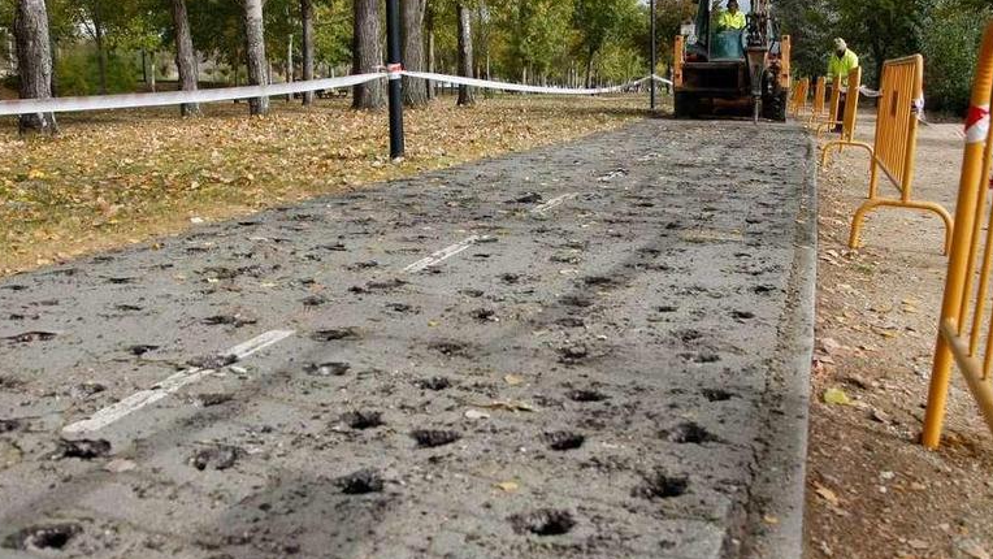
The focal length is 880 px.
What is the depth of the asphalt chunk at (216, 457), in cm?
268.6
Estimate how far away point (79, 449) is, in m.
2.736
